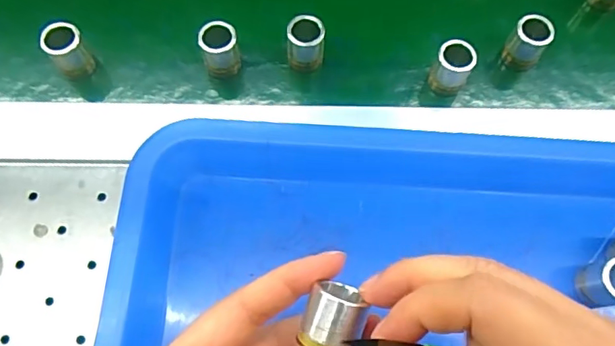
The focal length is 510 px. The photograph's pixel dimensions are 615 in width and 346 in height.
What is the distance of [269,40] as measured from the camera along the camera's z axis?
13.54 inches

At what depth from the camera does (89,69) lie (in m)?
0.331

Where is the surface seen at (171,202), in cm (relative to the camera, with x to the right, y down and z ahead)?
(-7.4, 1.6, 27.5)

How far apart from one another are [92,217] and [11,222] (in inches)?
1.76

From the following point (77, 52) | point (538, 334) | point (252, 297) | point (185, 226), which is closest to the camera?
point (538, 334)

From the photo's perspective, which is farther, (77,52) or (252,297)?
(77,52)

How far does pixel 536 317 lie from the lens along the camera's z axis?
5.63 inches

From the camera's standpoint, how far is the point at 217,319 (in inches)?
7.62

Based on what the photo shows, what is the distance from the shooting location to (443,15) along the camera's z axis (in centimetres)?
38.9

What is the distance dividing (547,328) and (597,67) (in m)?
0.262

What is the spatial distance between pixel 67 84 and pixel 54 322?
0.149 metres

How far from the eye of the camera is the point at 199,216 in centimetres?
28.2

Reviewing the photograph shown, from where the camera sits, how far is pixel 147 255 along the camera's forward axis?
0.863 ft

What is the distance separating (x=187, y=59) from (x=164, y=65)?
16mm

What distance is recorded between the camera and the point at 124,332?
0.802ft

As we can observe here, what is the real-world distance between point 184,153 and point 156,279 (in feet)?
0.223

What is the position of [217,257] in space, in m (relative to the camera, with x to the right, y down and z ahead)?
(-0.050, 0.047, 0.283)

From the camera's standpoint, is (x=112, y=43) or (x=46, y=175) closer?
(x=46, y=175)

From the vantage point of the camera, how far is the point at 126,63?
0.333 metres

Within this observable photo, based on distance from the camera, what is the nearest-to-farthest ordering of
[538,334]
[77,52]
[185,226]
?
[538,334], [185,226], [77,52]

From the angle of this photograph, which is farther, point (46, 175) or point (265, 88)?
point (265, 88)

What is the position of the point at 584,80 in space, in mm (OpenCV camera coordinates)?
(184, -61, 334)

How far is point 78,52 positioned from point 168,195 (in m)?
0.119
